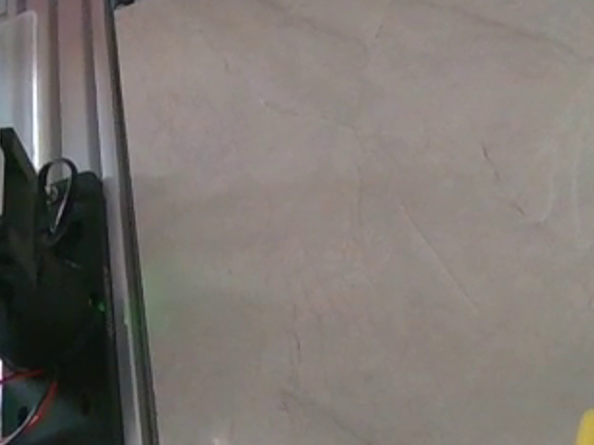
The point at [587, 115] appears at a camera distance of 0.413 m.
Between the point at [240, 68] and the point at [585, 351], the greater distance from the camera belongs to the point at [240, 68].
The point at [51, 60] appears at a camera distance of 0.569 m.
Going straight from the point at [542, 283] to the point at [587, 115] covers 0.101 m.
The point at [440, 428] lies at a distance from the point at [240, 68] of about 0.266 m.
